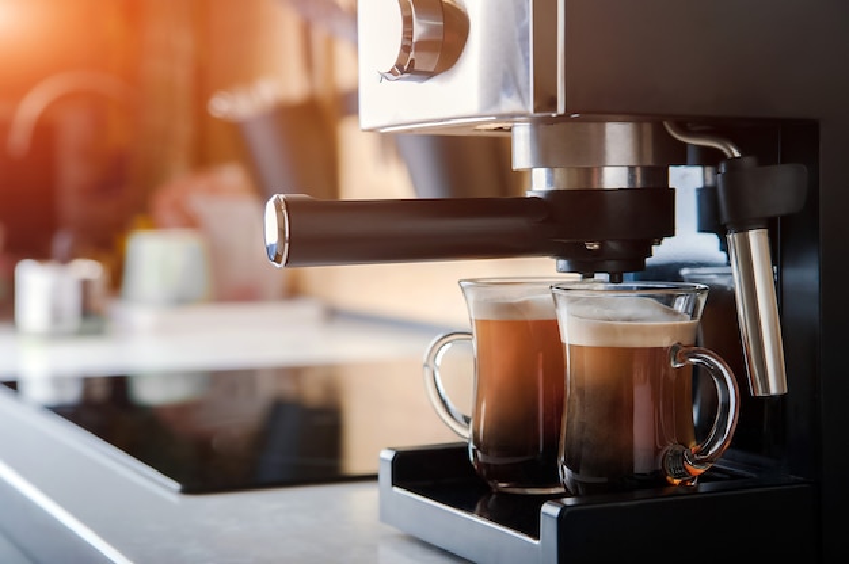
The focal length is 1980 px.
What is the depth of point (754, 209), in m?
0.876
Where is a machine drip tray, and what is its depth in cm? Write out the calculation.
Pixel: (594, 521)
Endpoints: (383, 505), (814, 525)
Span in pixels = √((814 − 383)² + (525 − 505)²) = 431 px
Real span ≈ 19.0 cm
Distance = focal length × real span / span in pixels = 1980 × 19.0 / 431 = 87.3 cm
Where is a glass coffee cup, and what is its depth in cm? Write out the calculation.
Pixel: (509, 384)
Endpoints: (501, 278), (514, 492)
Span in pixels = √((514 − 501)² + (492 − 278)²) = 214 px
Real span ≈ 10.2 cm
Distance = focal length × real span / span in pixels = 1980 × 10.2 / 214 = 94.4 cm
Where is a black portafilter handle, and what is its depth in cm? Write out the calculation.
Pixel: (472, 228)
Endpoints: (265, 232), (672, 224)
Span in pixels = √((672 − 265)² + (232 − 224)²) = 407 px
Real span ≈ 18.2 cm
Distance = focal length × real span / span in pixels = 1980 × 18.2 / 407 = 88.5 cm
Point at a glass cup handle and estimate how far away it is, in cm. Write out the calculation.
Pixel: (722, 423)
Endpoints: (695, 476), (715, 353)
Span in pixels = √((715 − 695)² + (476 − 353)²) = 125 px
Real span ≈ 5.5 cm
Distance = focal length × real span / span in pixels = 1980 × 5.5 / 125 = 87.1 cm
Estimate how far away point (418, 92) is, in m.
0.923
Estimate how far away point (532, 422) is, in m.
0.942
